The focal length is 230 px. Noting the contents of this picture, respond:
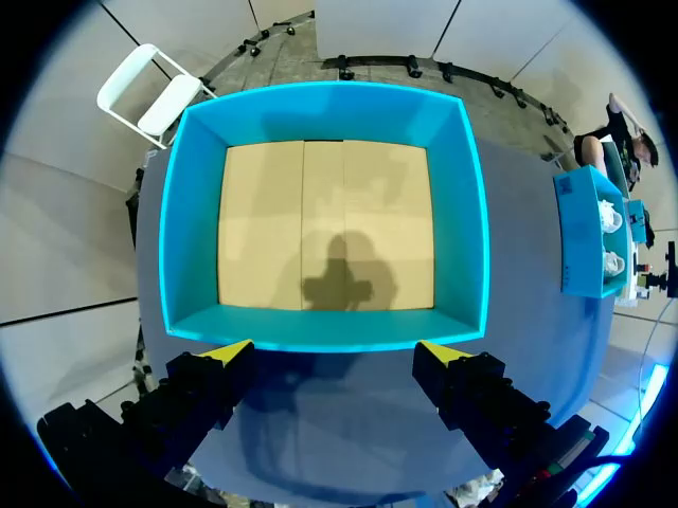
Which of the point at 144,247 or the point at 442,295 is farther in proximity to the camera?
the point at 144,247

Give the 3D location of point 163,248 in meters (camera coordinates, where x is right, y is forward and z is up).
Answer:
(-0.200, 0.203, 0.013)

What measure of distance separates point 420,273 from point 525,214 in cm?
29.9

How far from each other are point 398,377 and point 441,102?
0.429 m

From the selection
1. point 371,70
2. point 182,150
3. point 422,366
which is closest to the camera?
point 422,366

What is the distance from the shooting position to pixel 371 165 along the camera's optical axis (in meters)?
0.338

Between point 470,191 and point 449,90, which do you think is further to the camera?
point 449,90

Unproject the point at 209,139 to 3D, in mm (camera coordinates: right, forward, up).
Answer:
(-199, 272, 188)

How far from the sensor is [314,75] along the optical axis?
3.683 feet

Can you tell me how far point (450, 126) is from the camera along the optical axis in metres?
0.238

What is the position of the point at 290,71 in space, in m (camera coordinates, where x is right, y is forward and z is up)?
(-0.318, 1.122, 1.301)

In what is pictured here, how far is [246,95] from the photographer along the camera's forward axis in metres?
0.206

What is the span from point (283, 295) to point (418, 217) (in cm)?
24.7

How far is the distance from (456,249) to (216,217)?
1.209 feet

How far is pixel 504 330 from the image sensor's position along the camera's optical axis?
13.63 inches

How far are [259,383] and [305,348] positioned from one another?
0.224m

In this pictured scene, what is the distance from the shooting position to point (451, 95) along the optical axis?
1.133 metres

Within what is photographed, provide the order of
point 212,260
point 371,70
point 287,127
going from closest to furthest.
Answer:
point 287,127 < point 212,260 < point 371,70

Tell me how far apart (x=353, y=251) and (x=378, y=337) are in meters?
0.150

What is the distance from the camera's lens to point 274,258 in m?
0.337

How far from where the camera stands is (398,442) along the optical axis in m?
0.344

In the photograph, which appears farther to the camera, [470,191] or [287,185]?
[287,185]

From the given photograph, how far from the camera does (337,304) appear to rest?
337 mm
